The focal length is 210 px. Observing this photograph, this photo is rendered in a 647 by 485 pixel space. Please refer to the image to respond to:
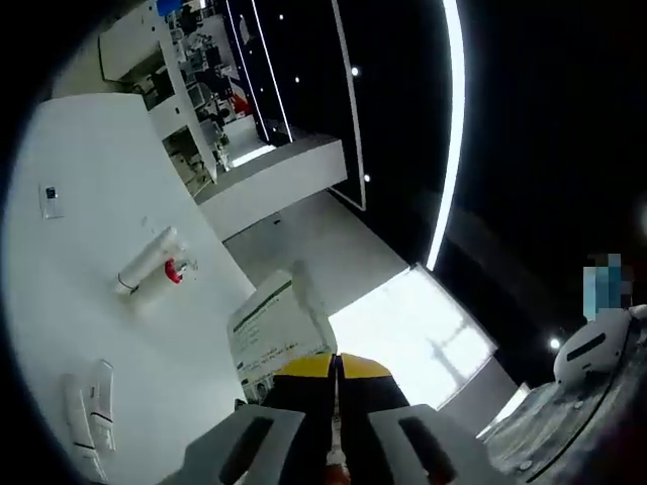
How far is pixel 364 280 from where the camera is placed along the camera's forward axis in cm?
291.6

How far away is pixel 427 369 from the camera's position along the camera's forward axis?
2074 millimetres

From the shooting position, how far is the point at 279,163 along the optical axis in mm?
2531

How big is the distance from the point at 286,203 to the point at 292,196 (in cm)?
13.7

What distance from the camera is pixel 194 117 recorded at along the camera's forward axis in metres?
1.928

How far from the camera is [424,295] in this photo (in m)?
2.661

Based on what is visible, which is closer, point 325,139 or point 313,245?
point 325,139

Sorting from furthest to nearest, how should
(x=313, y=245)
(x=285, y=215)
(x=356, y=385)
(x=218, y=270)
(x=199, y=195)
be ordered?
(x=285, y=215) → (x=313, y=245) → (x=199, y=195) → (x=218, y=270) → (x=356, y=385)

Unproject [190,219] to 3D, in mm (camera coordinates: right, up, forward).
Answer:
(-634, 158, 786)

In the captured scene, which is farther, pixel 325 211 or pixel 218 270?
pixel 325 211

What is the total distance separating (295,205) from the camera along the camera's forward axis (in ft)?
13.056

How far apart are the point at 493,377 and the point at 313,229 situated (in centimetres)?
358.5

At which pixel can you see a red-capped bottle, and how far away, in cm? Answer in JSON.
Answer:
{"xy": [177, 271], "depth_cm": 28.3}

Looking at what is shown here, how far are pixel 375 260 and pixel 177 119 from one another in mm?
3102

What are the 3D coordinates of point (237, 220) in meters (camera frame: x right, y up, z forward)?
(-1.337, 0.479, 2.729)

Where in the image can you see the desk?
(61, 273)

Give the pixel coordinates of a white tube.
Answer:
(147,261)

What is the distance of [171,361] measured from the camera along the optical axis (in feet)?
0.931

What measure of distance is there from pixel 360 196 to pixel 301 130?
2.154m

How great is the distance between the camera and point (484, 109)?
3.895ft
